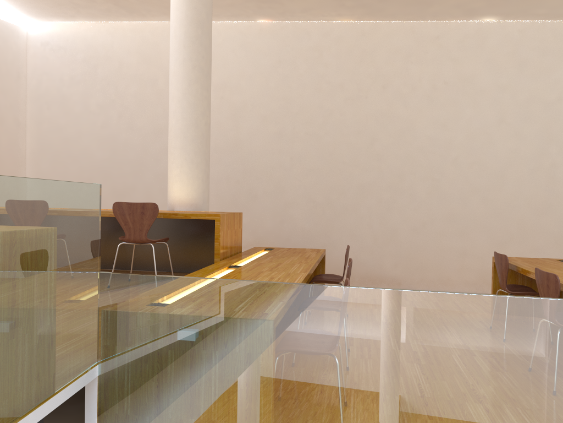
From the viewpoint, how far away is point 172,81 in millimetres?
4907

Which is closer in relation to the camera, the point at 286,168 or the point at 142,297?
the point at 142,297

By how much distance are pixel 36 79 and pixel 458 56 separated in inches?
229

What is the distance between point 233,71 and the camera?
6553 millimetres

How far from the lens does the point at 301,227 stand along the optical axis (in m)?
6.44

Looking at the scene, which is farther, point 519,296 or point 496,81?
point 496,81

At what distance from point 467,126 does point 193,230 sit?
3.66 metres

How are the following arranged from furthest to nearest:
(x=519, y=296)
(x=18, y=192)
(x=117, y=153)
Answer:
(x=117, y=153) > (x=519, y=296) > (x=18, y=192)

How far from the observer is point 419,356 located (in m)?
1.78

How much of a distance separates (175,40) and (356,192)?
9.49 feet

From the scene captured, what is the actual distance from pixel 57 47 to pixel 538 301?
7167 millimetres

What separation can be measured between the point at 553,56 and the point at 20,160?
719 cm

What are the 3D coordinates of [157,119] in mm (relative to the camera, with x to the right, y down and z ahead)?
(-1712, -1264, 6731)

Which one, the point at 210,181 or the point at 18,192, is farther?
the point at 210,181

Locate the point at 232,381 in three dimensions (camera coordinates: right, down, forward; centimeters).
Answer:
(-19, 68, 195)

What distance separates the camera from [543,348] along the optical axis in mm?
1684

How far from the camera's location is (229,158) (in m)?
6.58

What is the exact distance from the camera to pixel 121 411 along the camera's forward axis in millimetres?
2065

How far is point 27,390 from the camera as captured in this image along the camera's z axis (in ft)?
5.23

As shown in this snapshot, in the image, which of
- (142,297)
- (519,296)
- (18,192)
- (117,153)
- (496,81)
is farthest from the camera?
(117,153)

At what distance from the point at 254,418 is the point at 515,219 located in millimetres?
5128

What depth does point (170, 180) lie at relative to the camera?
16.2ft

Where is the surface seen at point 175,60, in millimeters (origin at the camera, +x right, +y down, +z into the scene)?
(-1058, -1503, 4872)
